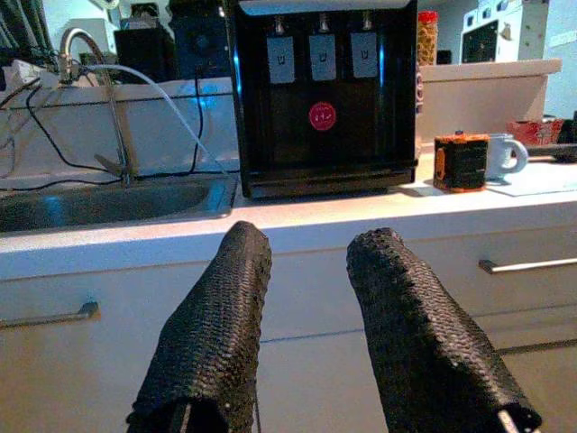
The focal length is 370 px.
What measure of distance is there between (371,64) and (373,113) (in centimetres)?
7.3

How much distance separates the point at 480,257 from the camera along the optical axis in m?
0.46

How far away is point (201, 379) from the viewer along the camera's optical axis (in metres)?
0.06

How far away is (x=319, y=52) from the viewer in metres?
0.54

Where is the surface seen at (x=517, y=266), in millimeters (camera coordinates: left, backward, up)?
(-286, -451, -69)

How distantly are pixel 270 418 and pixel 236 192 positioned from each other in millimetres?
361

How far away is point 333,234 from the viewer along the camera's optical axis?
0.44 m

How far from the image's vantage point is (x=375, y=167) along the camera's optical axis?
55.2 centimetres

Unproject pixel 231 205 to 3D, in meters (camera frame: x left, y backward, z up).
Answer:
(0.090, -0.555, 0.010)

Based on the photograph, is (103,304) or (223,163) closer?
(103,304)

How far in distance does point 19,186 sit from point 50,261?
0.59m

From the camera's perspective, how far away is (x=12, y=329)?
1.393ft

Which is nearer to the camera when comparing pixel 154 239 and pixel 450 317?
pixel 450 317

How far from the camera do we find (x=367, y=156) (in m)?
0.59

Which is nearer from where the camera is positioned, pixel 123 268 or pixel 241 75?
pixel 123 268

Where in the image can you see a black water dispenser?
[320, 98]

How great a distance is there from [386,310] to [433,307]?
12 millimetres

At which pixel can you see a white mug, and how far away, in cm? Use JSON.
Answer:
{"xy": [506, 156], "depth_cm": 56.5}

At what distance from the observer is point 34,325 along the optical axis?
1.398 feet
